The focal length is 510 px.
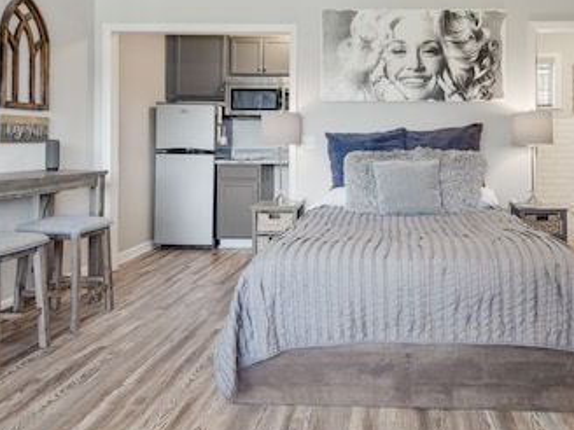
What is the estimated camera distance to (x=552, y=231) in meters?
3.53

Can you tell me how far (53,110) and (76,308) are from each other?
172 centimetres

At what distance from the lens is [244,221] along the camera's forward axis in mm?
5500

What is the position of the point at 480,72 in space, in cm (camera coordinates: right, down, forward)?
(160, -118, 396)

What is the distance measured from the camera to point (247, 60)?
539 centimetres

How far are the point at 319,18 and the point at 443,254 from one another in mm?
2855

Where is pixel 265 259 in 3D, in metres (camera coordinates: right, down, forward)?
(-0.08, 0.18, 2.26)

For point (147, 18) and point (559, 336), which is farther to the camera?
point (147, 18)

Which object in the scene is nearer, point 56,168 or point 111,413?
point 111,413

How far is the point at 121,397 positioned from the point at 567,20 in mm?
4051

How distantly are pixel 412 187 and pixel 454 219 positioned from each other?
0.36m

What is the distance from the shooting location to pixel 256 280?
2.24 metres

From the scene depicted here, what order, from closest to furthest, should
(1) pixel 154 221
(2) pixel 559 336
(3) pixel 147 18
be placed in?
1. (2) pixel 559 336
2. (3) pixel 147 18
3. (1) pixel 154 221

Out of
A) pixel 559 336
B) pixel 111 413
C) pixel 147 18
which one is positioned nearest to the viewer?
pixel 559 336

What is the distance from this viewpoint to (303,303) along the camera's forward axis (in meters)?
2.20

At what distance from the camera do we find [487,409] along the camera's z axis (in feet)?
6.98

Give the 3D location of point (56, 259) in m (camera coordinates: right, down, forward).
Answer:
(-1.53, 0.28, 3.93)

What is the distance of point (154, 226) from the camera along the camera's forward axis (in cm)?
572

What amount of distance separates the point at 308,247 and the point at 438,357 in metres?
0.72

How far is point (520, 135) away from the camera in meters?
3.70

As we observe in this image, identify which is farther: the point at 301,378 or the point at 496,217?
the point at 496,217

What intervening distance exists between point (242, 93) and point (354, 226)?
2.92 meters

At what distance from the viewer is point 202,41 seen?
5447 mm
